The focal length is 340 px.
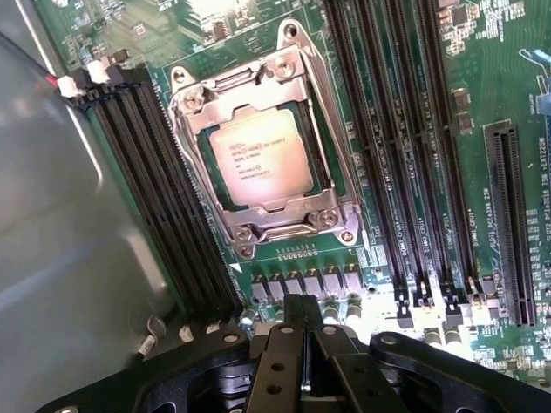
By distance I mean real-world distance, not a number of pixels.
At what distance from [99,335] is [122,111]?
0.12 metres

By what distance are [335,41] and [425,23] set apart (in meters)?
0.03

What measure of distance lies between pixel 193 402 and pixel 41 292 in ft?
0.33

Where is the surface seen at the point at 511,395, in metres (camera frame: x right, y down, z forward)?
(0.052, 0.042, 0.075)

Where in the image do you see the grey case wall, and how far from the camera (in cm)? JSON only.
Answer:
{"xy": [56, 258], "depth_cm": 15.9}

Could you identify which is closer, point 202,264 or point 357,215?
point 357,215

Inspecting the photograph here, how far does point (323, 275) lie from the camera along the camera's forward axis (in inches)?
6.91

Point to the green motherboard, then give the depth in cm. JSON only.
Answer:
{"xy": [431, 102], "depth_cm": 13.4}

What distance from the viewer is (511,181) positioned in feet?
0.43

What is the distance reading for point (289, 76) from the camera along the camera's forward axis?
14.3cm

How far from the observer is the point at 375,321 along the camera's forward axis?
0.601ft

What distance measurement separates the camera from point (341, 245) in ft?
0.56

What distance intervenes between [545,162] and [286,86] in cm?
10.7

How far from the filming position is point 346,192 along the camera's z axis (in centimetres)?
15.9

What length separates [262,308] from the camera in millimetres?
202

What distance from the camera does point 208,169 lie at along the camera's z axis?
0.17 m

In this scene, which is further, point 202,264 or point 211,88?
point 202,264

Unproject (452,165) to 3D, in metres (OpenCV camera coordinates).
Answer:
(0.073, -0.017, 0.141)

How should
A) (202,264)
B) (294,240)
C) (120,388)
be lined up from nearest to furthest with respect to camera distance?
(120,388) → (294,240) → (202,264)

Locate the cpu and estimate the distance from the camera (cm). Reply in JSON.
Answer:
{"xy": [261, 158], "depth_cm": 15.8}
